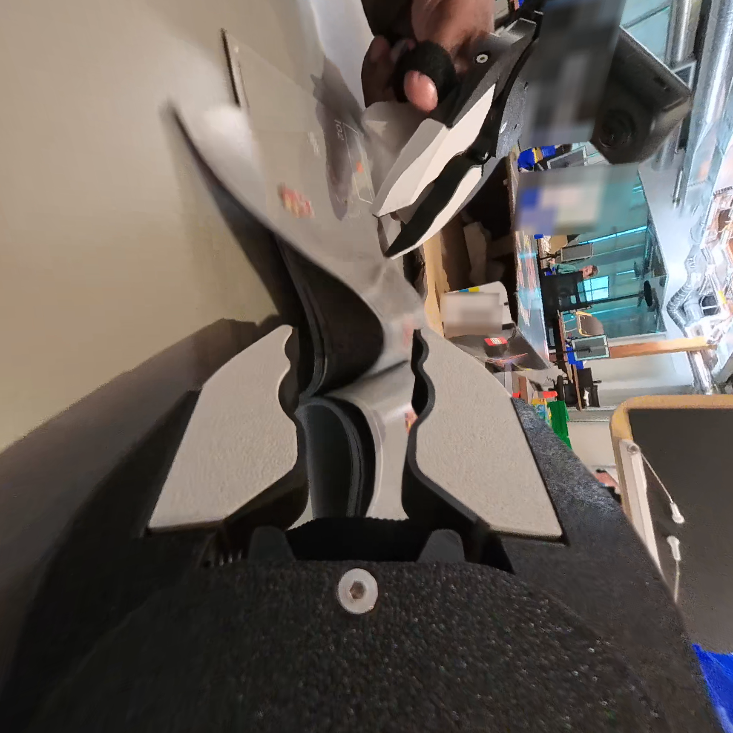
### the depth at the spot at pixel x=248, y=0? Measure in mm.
Estimated at 174 millimeters.

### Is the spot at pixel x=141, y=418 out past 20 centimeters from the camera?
no

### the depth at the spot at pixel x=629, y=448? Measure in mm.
Depth: 467 millimeters.

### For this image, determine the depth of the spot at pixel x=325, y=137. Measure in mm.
It's about 219 millimeters away.

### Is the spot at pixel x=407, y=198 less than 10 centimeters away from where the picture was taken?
no

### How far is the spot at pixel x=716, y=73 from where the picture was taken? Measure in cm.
411.1 centimeters, roughly.

